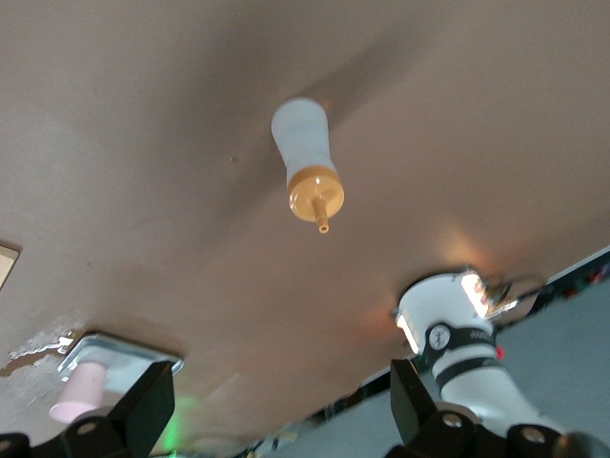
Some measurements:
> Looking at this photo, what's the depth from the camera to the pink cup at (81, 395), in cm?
62.3 cm
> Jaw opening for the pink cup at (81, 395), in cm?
7.1 cm
